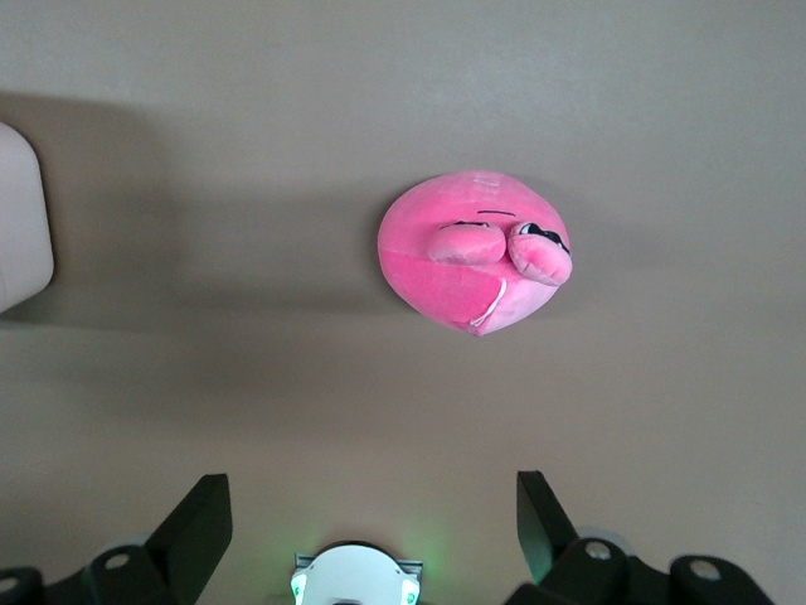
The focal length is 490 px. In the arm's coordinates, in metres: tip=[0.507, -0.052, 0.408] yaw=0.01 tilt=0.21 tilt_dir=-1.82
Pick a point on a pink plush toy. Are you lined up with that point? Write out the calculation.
Pink plush toy: pixel (474, 248)
Going straight down, the gripper lands at: (408, 266)
Offset right in the image ≈ 0.052 m
Offset up in the image ≈ 0.034 m
Image right, in the arm's axes = (cos(yaw), sin(yaw)) = (cos(0.01), sin(0.01)) = (1.000, 0.010)
Image up, in the arm's axes = (-sin(yaw), cos(yaw)) = (-0.010, 1.000)
Move = offset right × image right + offset up × image up = 0.052 × (1.000, 0.010) + 0.034 × (-0.010, 1.000) = (0.052, 0.035) m
New position = tip + move = (0.507, -0.052) + (0.052, 0.035) = (0.559, -0.017) m
Length of the move = √(0.052² + 0.035²) = 0.063 m
Lined up (within 0.02 m)? 0.063 ≥ 0.02, so no
